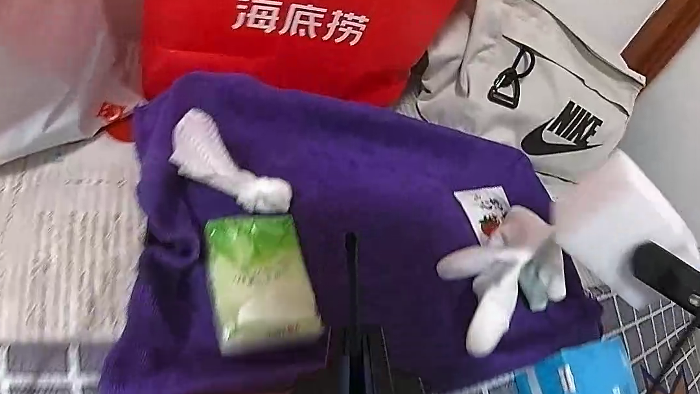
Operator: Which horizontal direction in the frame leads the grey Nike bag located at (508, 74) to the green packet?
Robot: left
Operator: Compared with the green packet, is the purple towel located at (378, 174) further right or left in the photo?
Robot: right
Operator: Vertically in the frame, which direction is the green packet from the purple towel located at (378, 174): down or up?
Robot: down
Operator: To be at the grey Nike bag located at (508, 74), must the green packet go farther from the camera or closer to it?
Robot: farther
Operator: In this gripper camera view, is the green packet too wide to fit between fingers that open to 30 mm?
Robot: yes
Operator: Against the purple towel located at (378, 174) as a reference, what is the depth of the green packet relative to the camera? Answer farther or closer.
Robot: closer
